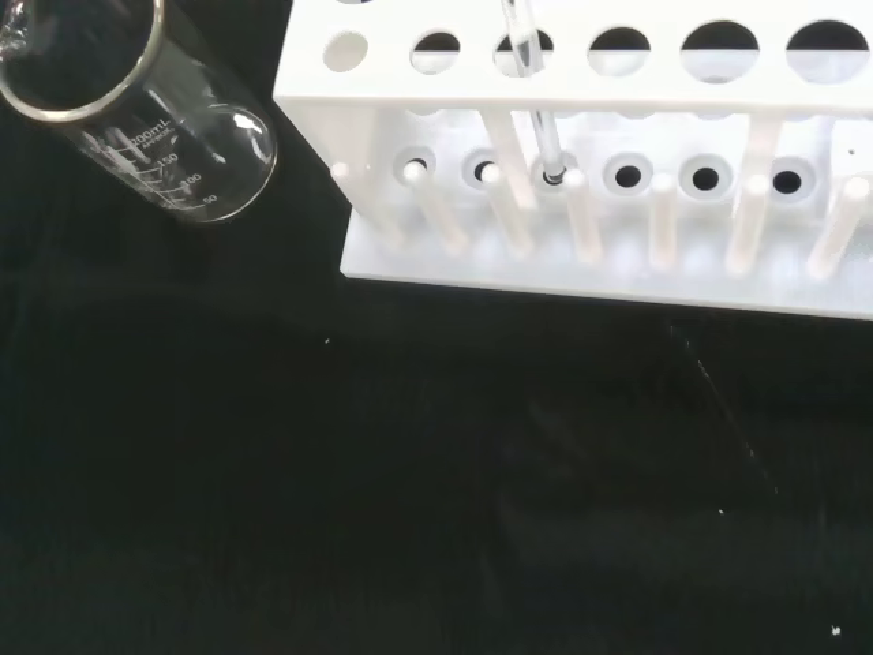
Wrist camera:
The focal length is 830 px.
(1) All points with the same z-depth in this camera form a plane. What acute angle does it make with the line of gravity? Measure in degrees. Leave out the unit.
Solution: 68
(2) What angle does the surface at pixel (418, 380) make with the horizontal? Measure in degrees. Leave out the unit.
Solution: 0
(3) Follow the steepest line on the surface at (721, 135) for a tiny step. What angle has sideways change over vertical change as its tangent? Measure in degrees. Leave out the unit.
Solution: 85
